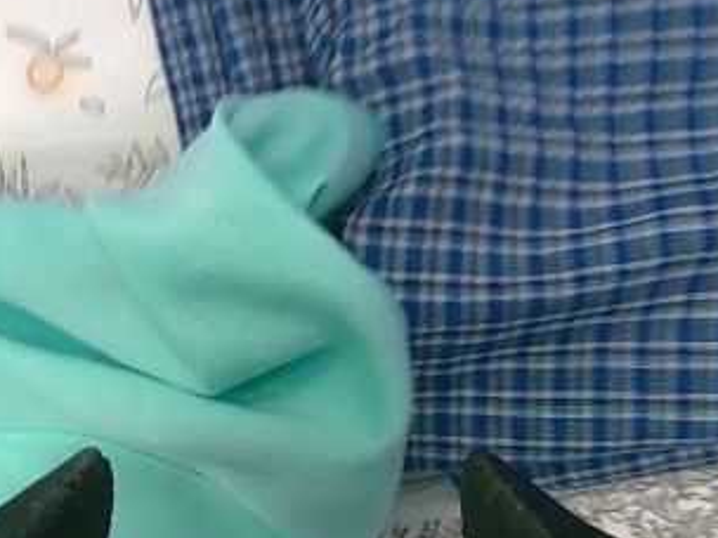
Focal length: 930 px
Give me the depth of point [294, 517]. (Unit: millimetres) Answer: 186 millimetres
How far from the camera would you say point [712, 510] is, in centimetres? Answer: 20.1 centimetres
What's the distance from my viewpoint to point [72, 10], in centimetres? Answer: 21.8 centimetres
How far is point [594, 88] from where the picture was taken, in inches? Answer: 7.0 inches
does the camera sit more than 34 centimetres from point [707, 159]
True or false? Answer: False
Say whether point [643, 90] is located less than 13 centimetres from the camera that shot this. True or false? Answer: False
